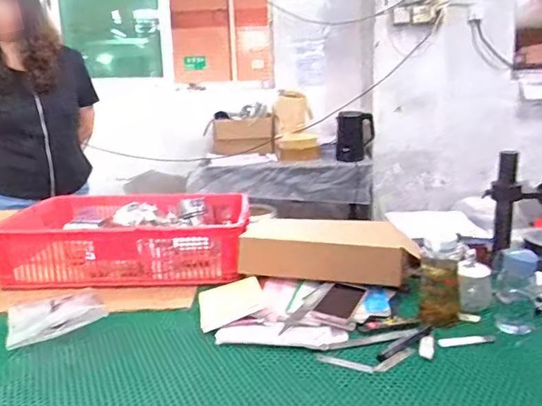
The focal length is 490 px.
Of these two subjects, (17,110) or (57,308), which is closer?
(57,308)

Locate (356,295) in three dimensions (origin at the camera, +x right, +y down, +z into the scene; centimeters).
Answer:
(18.1, 19.8, 105.0)

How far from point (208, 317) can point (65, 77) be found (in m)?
0.985

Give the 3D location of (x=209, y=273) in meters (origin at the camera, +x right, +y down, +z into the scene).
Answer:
(-0.150, 0.172, 1.188)

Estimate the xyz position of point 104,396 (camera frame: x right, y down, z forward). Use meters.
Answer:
(-0.260, 0.303, 0.762)

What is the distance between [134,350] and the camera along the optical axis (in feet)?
2.886

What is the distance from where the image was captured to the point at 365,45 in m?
2.678

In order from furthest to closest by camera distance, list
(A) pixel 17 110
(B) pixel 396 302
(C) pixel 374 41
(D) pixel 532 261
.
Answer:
(C) pixel 374 41, (A) pixel 17 110, (B) pixel 396 302, (D) pixel 532 261

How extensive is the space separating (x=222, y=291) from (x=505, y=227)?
0.724 meters

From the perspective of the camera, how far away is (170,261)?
116.9 cm

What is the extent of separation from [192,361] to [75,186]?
106.2 centimetres

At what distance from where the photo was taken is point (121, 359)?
0.853 m

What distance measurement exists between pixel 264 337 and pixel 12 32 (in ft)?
4.066

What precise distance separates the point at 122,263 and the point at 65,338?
27.1 centimetres

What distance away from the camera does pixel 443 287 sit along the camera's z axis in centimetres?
99.1

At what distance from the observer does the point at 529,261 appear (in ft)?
2.965

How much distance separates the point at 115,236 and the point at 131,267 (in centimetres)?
8.4

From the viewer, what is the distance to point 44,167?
5.295ft

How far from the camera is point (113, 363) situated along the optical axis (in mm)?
842

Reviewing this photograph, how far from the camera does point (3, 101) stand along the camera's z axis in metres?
1.526

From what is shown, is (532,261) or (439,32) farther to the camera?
(439,32)

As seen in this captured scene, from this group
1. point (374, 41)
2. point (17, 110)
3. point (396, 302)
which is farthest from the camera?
point (374, 41)

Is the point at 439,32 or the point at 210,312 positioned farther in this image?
the point at 439,32
